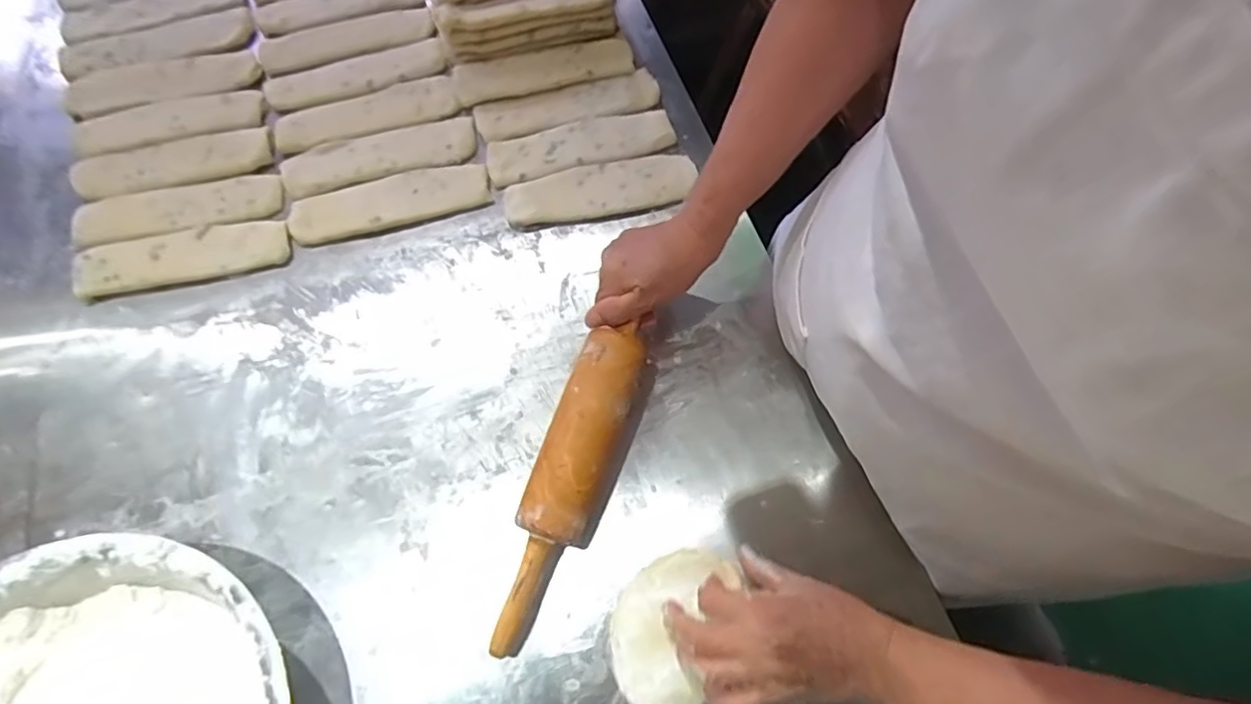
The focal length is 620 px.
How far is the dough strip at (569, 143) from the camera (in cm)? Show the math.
Edge pixels: (487, 167), (671, 124)
True span ~ 20.4 cm
Span in pixels = sqrt((671 - 487)**2 + (167 - 124)**2) = 189 px
Depth = focal length * true span / span in pixels = 620 * 20.4 / 189 = 66.9 cm
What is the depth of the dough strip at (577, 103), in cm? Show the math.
Edge pixels: (476, 127), (658, 86)
True span ~ 20.7 cm
Span in pixels = sqrt((658 - 476)**2 + (127 - 86)**2) = 187 px
Depth = focal length * true span / span in pixels = 620 * 20.7 / 187 = 68.6 cm
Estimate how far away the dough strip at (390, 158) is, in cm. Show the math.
Edge pixels: (281, 178), (475, 135)
True span ~ 21.2 cm
Span in pixels = sqrt((475 - 281)**2 + (178 - 135)**2) = 199 px
Depth = focal length * true span / span in pixels = 620 * 21.2 / 199 = 66.1 cm
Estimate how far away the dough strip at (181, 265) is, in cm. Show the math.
Edge pixels: (72, 277), (290, 239)
True span ~ 21.6 cm
Span in pixels = sqrt((290 - 72)**2 + (277 - 239)**2) = 221 px
Depth = focal length * true span / span in pixels = 620 * 21.6 / 221 = 60.6 cm
